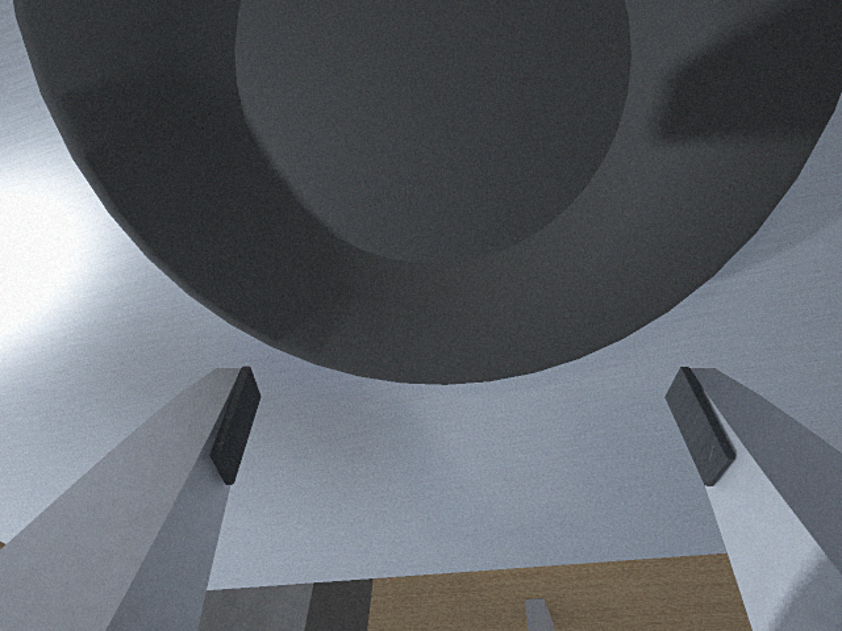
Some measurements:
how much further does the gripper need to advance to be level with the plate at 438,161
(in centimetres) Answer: About 5.3 cm
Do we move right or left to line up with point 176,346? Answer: Left
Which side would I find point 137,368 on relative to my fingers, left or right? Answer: Left
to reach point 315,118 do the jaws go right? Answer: No
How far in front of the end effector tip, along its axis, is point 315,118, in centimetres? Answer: About 5.5 cm
